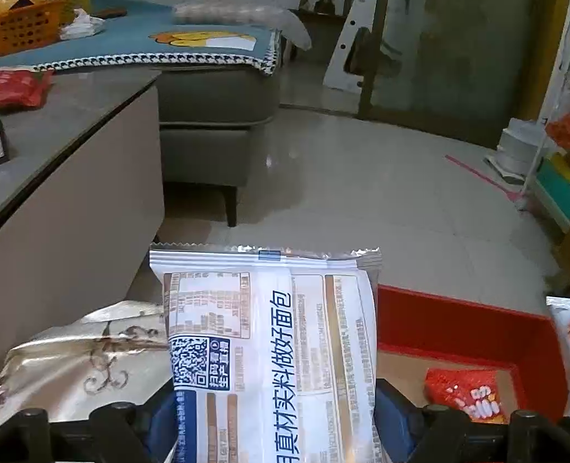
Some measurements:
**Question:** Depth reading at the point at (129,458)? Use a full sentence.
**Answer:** Measured from the camera, the point at (129,458) is 6.8 cm away.

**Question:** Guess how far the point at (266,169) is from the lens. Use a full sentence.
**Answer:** Along the camera's viewing axis, the point at (266,169) is 118.7 cm out.

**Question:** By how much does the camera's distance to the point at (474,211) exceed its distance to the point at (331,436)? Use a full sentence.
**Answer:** The depth offset of the point at (474,211) relative to the point at (331,436) is 103.2 cm.

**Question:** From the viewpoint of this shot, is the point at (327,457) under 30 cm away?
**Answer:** yes

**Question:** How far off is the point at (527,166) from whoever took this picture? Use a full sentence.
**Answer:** From the lens, the point at (527,166) is about 134.4 cm away.

